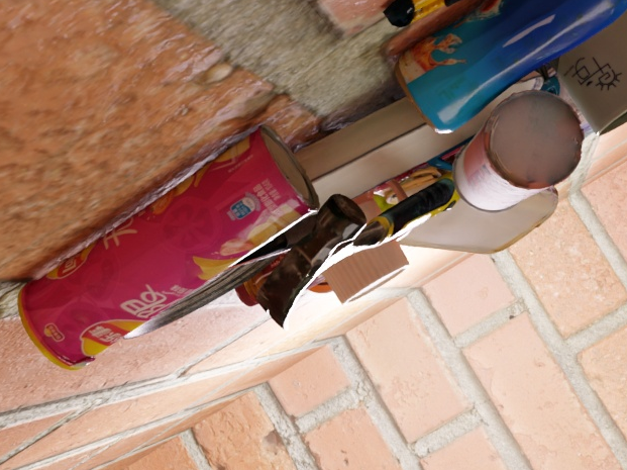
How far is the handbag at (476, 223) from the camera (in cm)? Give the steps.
Opposite edges: (408, 234), (549, 217)
Actual span parallel to the image plane ≈ 14.9 cm
Span in the image = √((549 − 408)² + (234 − 217)²) = 142 px
Focal length ≈ 930 px
Depth = focal length × actual span ÷ span in the image = 930 × 14.9 ÷ 142 = 97.6 cm
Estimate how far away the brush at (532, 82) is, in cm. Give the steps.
Opposite edges: (427, 164), (557, 75)
Actual span parallel to the image plane ≈ 14.6 cm
Span in the image = √((557 − 427)² + (164 − 75)²) = 158 px
Depth = focal length × actual span ÷ span in the image = 930 × 14.6 ÷ 158 = 85.9 cm
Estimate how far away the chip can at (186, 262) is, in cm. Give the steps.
Opposite edges: (35, 346), (302, 166)
Actual span parallel to the image plane ≈ 22.1 cm
Span in the image = √((302 − 35)² + (346 − 166)²) = 322 px
Depth = focal length × actual span ÷ span in the image = 930 × 22.1 ÷ 322 = 63.8 cm
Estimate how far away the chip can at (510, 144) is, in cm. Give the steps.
Opposite edges: (563, 99), (481, 210)
Actual span parallel to the image plane ≈ 10.8 cm
Span in the image = √((563 − 481)² + (210 − 99)²) = 138 px
Depth = focal length × actual span ÷ span in the image = 930 × 10.8 ÷ 138 = 72.8 cm
